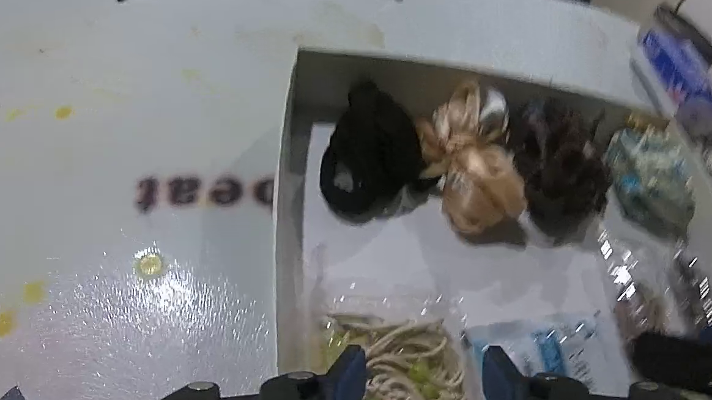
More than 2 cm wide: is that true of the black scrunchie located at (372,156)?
yes

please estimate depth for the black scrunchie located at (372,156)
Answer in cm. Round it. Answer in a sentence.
From the lens, the black scrunchie located at (372,156) is about 25 cm away.

